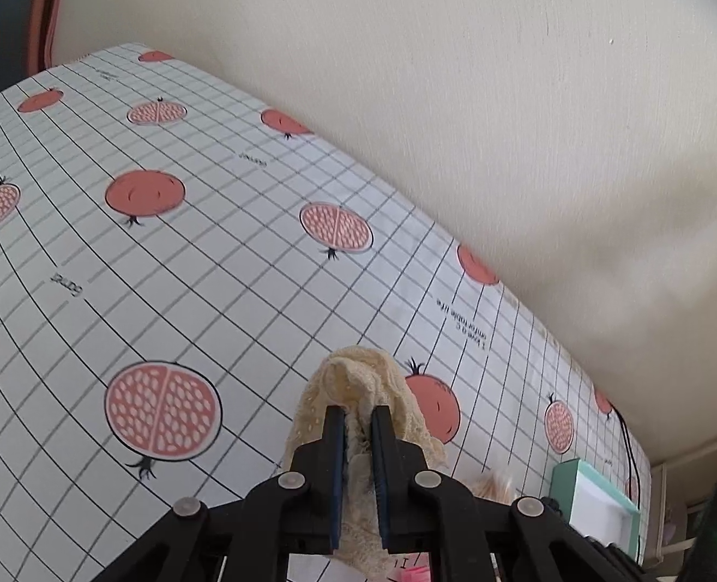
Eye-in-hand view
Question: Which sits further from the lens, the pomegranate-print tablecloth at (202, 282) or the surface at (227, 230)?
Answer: The surface at (227, 230)

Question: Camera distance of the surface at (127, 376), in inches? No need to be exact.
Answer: Approx. 6 in

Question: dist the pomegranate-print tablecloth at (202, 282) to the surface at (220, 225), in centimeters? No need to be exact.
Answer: Approx. 6 cm

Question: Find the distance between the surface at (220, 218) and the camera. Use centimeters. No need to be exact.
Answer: Approx. 26 cm

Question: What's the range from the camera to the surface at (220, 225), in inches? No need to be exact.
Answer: Approx. 10 in

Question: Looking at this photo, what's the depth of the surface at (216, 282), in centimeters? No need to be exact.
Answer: Approx. 23 cm

